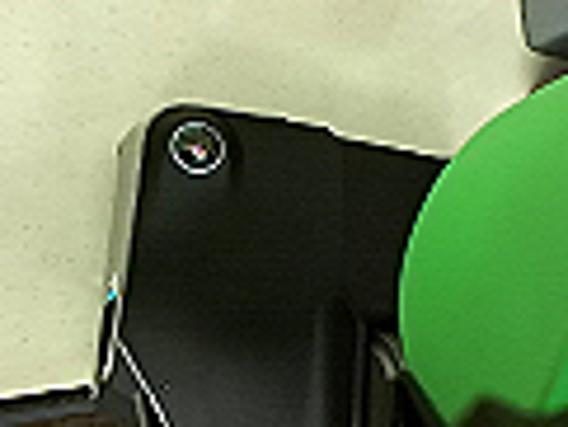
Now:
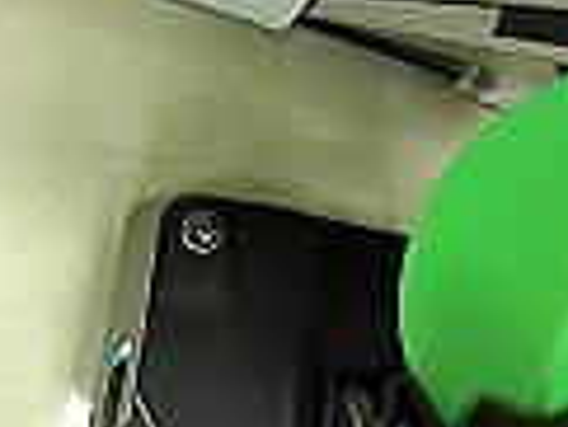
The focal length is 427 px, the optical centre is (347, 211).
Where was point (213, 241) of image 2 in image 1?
[211, 161]
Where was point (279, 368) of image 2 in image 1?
[295, 312]
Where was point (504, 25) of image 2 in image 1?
out of view
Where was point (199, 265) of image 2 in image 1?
[194, 188]
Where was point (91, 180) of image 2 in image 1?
[98, 108]
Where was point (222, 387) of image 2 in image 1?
[226, 333]
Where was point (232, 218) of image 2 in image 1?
[235, 133]
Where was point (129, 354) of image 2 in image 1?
[114, 292]
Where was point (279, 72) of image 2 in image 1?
out of view
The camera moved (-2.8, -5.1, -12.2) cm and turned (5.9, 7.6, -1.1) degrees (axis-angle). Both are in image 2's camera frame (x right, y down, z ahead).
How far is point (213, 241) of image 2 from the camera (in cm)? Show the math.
In image 1: (211, 161)
Lens distortion: small
With the camera's turn undone = (211, 161) rotated by (-5.9, -7.6, 1.1) degrees = (147, 201)
Shift in x = 147 - 213 = -66 px
Pixels from centre = 147 - 347 = -200 px
Depth = (focal length × move right - pixels from centre × move ahead) / shift = (427 × (-2.8) - (-200) × (-12.2)) / (-66) = (-1195.6 - 2440) / (-66) = -3635.6 / (-66) = 55.1 cm
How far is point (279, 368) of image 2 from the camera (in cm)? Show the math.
In image 1: (295, 312)
Lens distortion: small
With the camera's turn undone = (295, 312) rotated by (-5.9, -7.6, 1.1) degrees = (231, 362)
Shift in x = 231 - 279 = -48 px
Pixels from centre = 231 - 347 = -116 px
Depth = (focal length × move right - pixels from centre × move ahead) / shift = (427 × (-2.8) - (-116) × (-12.2)) / (-48) = (-1195.6 - 1415.2) / (-48) = -2610.8 / (-48) = 54.4 cm
